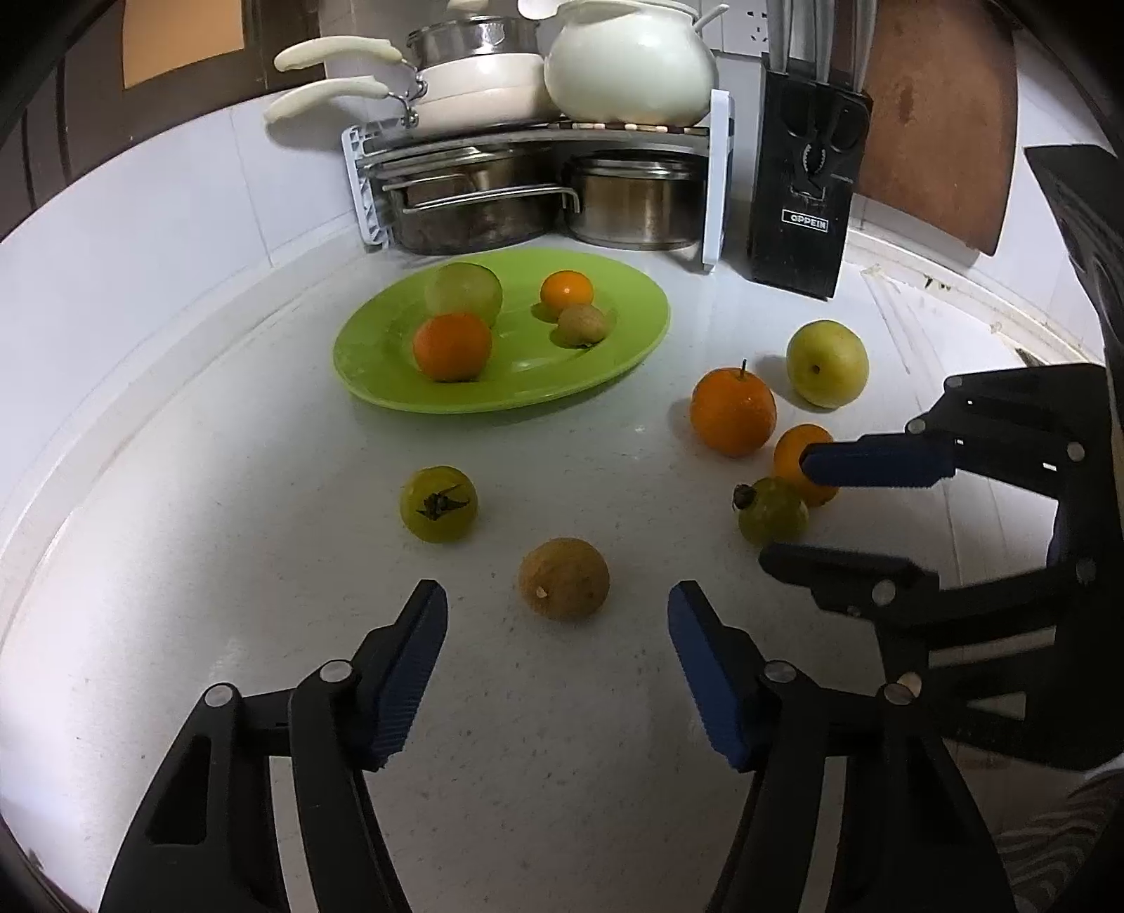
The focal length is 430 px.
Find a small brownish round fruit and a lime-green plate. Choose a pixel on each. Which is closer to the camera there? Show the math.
Small brownish round fruit: pixel (563, 578), depth ≈ 13.0 cm
Lime-green plate: pixel (528, 369), depth ≈ 23.4 cm
Depths: 13.0 < 23.4
Closer to the camera: small brownish round fruit
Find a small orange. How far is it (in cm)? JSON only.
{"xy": [450, 343], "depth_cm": 20.6}
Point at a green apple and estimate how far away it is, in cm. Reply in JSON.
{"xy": [829, 369], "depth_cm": 18.3}
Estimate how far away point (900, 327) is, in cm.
28.5
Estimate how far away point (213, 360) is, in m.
0.309
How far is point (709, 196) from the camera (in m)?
0.272
